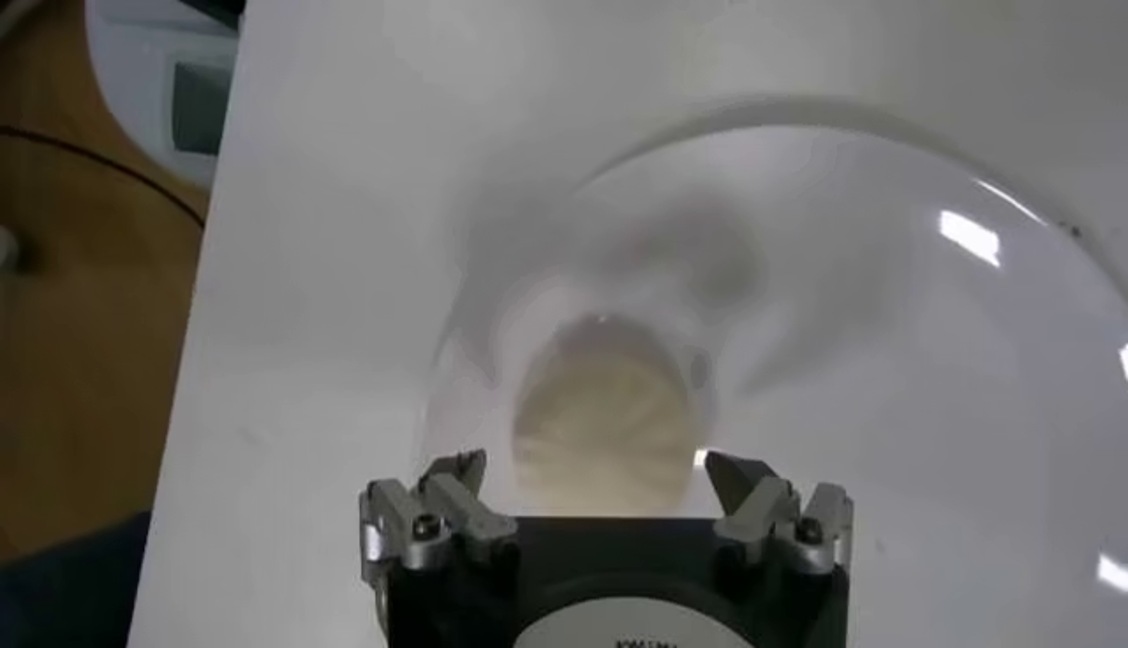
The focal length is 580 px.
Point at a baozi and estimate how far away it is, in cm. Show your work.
Position in the image: (601, 421)
Edge pixels: (515, 434), (693, 434)
Span in the image = 693 − 515 = 178 px
True span ≈ 8.2 cm
Depth = focal length × true span ÷ span in the image = 580 × 8.2 ÷ 178 = 26.7 cm
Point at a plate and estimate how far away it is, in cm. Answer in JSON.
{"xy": [987, 354], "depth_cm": 25.0}
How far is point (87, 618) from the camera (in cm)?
72.6
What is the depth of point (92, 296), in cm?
111.1
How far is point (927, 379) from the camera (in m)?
0.256
